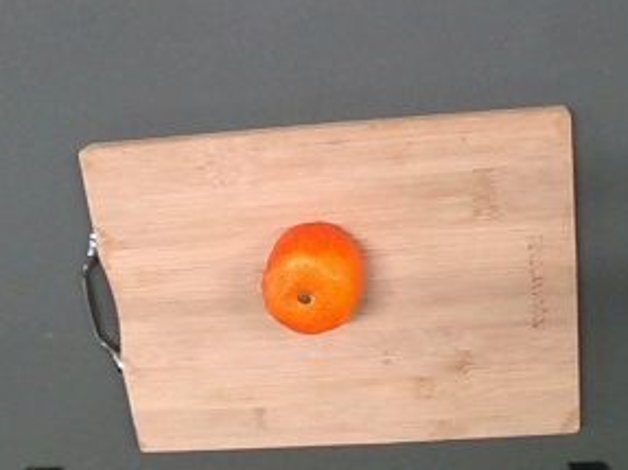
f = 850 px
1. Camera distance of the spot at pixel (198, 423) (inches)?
The depth is 25.4 inches.
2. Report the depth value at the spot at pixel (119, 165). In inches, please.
23.1 inches from the camera.
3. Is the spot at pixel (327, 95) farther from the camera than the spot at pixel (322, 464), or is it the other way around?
Probably the spot at pixel (322, 464).
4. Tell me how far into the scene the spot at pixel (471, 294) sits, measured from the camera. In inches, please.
About 22.9 inches.
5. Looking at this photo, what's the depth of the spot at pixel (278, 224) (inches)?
The depth is 23.0 inches.
